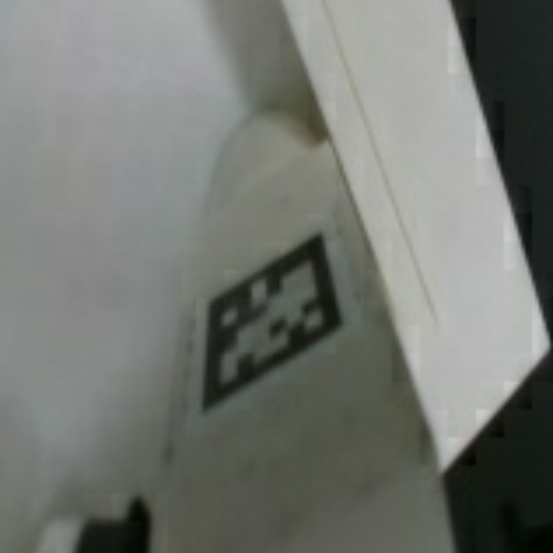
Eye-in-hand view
Is it the spot at (x=302, y=446) or the spot at (x=449, y=22) that's closer to the camera?
spot at (x=302, y=446)

Along the viewing direction, how far away is the spot at (x=103, y=435)? Answer in metres. Number only.
0.153

Give me the depth of the spot at (x=435, y=26). Answer in metres. Number only.
0.110

Estimate the camera's range to the spot at (x=379, y=271). Answer in metres. Number only.
0.123

